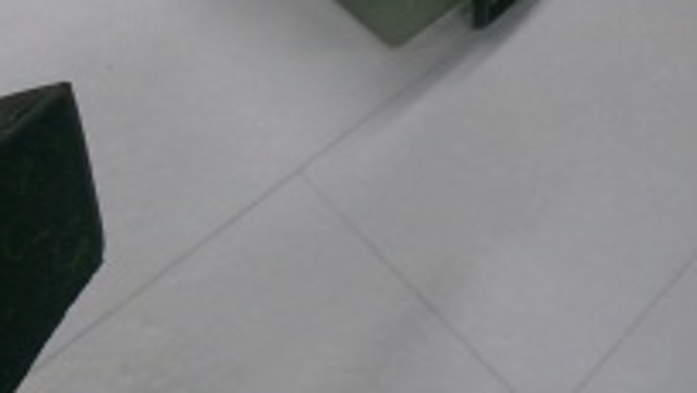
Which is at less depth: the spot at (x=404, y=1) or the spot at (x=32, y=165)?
the spot at (x=32, y=165)
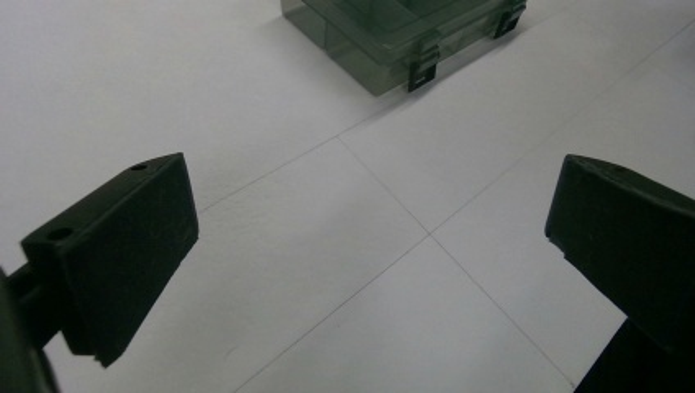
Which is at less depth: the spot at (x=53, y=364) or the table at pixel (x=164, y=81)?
the spot at (x=53, y=364)
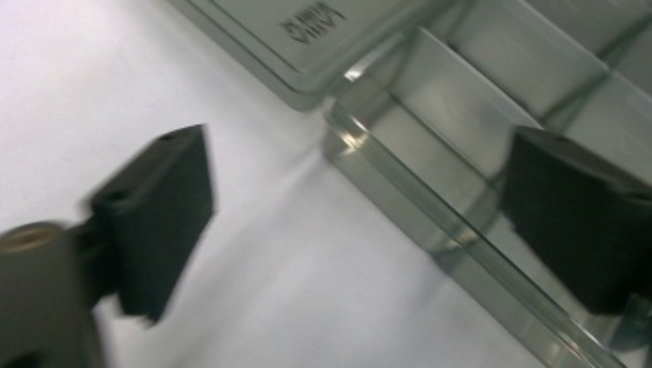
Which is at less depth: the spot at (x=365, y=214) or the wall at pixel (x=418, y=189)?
the wall at pixel (x=418, y=189)
